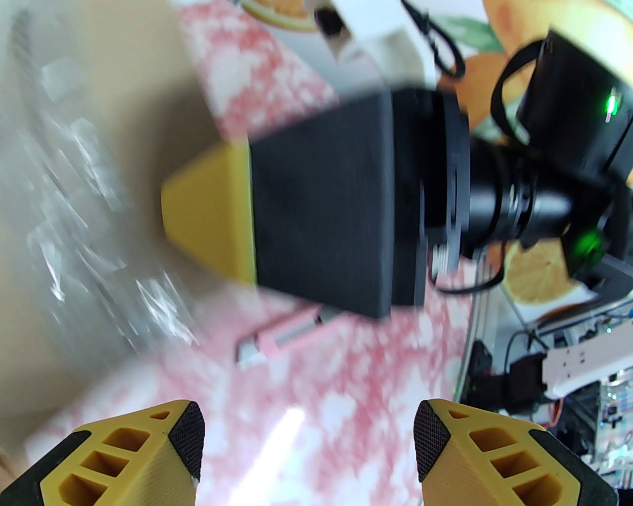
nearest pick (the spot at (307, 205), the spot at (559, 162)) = spot at (307, 205)
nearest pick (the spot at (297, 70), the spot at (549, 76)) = spot at (549, 76)
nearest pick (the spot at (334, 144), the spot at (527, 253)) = spot at (334, 144)
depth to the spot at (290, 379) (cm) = 29.0
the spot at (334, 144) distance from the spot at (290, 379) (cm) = 26.0
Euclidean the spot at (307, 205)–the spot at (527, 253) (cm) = 69.6
